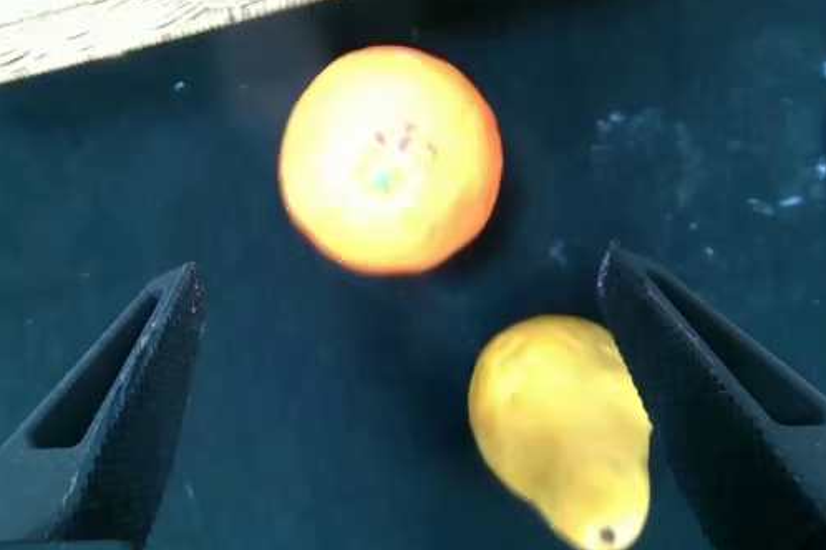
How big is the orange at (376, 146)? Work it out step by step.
Actual size ≈ 6.7 cm
Opposite edges: (311, 82), (470, 240)
Size in the image = sqrt((470 - 311)^2 + (240 - 82)^2) = 224 px
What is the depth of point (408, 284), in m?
0.227
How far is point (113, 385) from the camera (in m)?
0.084
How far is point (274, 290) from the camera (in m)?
0.230
